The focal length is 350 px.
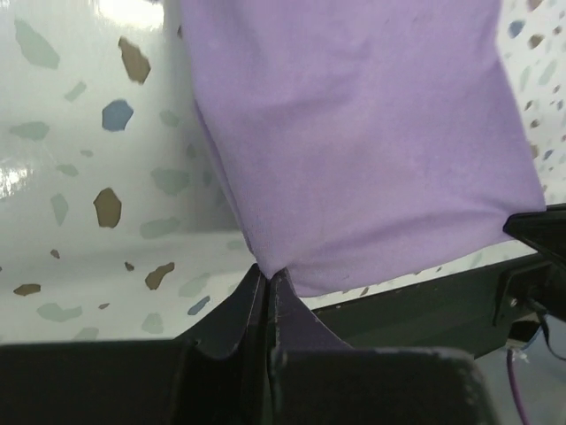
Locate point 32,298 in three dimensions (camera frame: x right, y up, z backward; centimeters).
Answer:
(-12.5, -4.1, -16.6)

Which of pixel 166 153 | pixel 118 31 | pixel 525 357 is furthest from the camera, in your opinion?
pixel 525 357

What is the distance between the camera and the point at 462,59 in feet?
0.79

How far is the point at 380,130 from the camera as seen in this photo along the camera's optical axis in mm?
217

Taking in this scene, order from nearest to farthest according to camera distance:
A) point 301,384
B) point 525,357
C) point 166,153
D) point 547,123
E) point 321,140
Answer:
point 301,384 → point 166,153 → point 321,140 → point 547,123 → point 525,357

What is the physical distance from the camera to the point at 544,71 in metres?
0.31

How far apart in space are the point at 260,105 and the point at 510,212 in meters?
0.18

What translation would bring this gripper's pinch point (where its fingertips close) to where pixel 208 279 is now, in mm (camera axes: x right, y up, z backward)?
(-41, -14, -61)

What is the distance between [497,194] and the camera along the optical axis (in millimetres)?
232

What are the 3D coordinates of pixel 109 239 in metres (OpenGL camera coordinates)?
(-0.092, -0.012, -0.175)

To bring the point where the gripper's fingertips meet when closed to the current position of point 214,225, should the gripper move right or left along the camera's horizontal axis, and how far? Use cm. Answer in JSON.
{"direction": "left", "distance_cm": 3.5}

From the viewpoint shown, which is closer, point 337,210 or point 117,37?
point 117,37

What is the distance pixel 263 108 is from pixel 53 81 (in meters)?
0.09

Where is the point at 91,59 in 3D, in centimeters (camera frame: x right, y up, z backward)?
(-8.6, 6.8, -14.8)

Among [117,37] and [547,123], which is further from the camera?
[547,123]

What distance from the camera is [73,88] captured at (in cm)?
14.9

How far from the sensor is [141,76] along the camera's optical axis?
0.523 feet

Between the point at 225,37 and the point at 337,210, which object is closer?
the point at 225,37

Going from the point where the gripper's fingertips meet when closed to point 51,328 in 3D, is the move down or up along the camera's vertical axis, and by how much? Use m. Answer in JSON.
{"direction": "down", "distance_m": 0.033}

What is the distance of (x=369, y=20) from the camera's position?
0.667 ft

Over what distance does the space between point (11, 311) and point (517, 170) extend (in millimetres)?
308

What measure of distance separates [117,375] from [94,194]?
0.513ft

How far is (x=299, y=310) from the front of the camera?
0.10 m

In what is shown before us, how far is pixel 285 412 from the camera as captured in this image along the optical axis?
1.19 inches

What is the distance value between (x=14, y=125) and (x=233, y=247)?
12.0 cm

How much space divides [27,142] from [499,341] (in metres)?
0.51

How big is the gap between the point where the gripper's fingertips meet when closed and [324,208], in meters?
0.06
